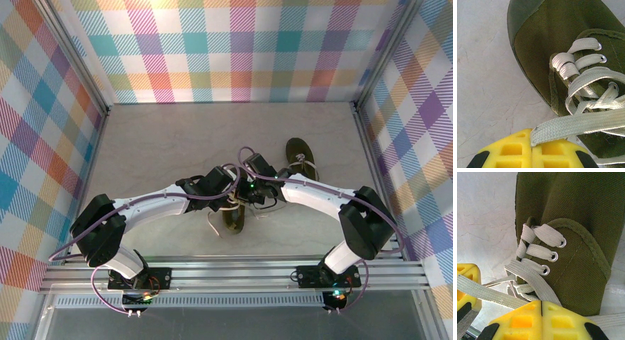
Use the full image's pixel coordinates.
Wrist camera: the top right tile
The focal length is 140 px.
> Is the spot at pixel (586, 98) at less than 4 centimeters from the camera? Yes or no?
no
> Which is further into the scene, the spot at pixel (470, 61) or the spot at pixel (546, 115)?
the spot at pixel (470, 61)
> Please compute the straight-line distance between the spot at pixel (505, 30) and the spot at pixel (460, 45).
7.3 centimeters
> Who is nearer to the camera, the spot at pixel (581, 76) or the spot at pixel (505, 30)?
the spot at pixel (581, 76)
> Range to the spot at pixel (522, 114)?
17.1 centimeters
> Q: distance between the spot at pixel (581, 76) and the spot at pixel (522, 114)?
10.3 centimeters
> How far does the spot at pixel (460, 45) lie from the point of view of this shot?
19.5 centimeters
